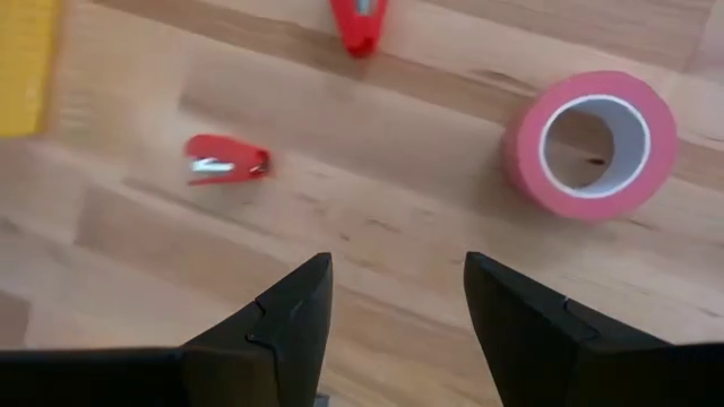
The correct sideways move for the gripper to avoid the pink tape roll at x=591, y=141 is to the left.
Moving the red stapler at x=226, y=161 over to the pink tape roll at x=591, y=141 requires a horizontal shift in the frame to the right.
